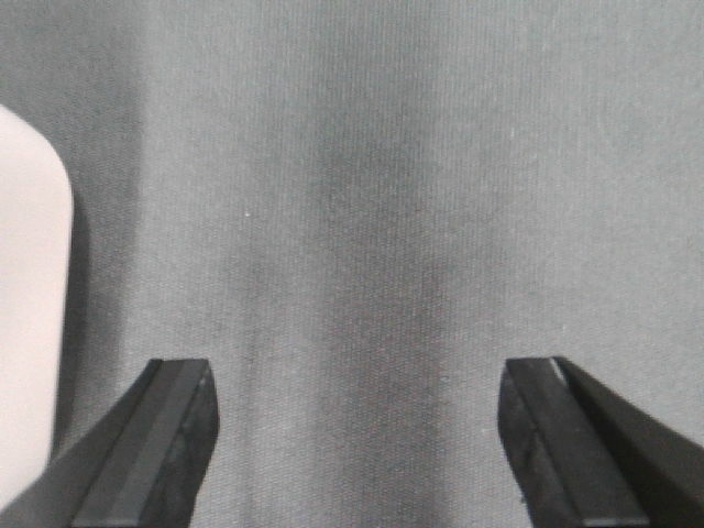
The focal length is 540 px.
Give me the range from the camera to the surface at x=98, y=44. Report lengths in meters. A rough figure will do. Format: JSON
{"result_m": 0.28}
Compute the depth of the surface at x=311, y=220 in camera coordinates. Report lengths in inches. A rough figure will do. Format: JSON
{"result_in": 11}
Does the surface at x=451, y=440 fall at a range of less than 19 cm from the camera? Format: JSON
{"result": false}
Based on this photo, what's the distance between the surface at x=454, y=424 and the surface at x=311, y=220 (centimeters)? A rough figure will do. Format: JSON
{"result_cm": 12}
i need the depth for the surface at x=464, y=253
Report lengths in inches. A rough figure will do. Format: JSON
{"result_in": 11}
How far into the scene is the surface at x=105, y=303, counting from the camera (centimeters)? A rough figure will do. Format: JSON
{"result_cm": 27}
